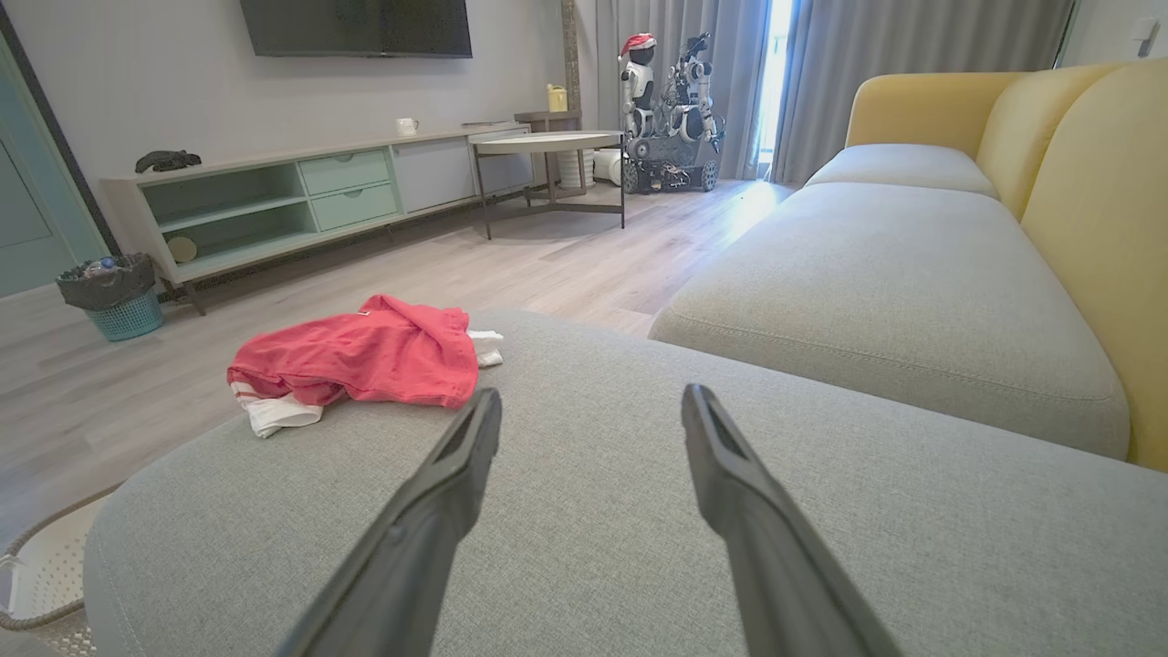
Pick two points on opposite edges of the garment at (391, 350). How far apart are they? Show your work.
Physical span ~ 22.4 cm
Edges: (240, 349), (476, 352)
Apparent span = sqrt((476 - 240)**2 + (352 - 349)**2) = 236 px
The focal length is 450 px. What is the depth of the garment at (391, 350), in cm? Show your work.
Depth = focal length * physical span / apparent span = 450 * 22.4 / 236 = 42.7 cm
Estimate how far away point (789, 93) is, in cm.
314.5
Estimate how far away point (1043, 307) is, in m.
0.583
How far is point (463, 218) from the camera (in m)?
2.834
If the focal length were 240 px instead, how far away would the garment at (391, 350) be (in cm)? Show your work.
Depth = focal length * physical span / apparent span = 240 * 22.4 / 236 = 22.8 cm
